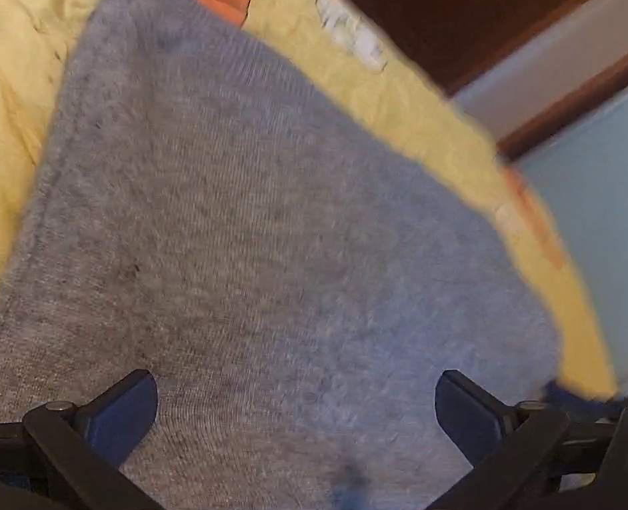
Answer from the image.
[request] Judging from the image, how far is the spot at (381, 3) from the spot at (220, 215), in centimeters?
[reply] 220.4
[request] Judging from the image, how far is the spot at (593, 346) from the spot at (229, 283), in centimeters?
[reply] 60.1
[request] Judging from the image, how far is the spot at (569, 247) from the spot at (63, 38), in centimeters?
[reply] 127.9
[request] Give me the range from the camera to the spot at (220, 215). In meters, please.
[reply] 0.188
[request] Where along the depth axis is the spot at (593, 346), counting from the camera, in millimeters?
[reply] 598
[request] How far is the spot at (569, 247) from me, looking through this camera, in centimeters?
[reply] 118.9
